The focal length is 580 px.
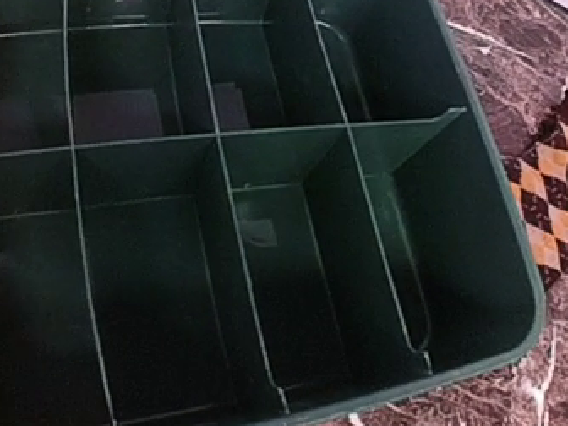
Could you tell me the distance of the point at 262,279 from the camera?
290 mm

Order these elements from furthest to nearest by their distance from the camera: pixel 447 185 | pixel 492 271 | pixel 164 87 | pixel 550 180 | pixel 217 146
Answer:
1. pixel 550 180
2. pixel 164 87
3. pixel 447 185
4. pixel 492 271
5. pixel 217 146

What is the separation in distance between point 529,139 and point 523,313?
0.614 ft

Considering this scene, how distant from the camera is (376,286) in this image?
247mm

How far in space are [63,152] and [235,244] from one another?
77mm

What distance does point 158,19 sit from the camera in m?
0.319

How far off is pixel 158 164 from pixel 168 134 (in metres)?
0.058

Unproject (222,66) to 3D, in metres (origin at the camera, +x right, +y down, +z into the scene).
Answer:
(-0.036, -0.083, 0.325)

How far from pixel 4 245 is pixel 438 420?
23.9 centimetres

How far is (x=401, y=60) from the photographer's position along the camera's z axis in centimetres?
30.9

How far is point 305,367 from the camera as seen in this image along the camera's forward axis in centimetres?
27.9

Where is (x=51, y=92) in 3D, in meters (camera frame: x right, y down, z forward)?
(-0.126, -0.064, 0.292)

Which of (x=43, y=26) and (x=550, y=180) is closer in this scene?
(x=43, y=26)

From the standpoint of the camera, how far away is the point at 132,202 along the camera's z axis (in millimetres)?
283

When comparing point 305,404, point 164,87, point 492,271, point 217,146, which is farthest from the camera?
point 164,87

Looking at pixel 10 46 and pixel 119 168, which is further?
pixel 10 46

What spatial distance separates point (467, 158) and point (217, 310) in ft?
0.462

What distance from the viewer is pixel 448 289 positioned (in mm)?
289

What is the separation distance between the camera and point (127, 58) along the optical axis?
31.0 centimetres

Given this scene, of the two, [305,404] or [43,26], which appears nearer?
[305,404]

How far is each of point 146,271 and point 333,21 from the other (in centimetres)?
19.3

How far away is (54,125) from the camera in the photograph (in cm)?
28.7

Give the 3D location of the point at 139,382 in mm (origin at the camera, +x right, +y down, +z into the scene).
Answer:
(-67, 78, 255)
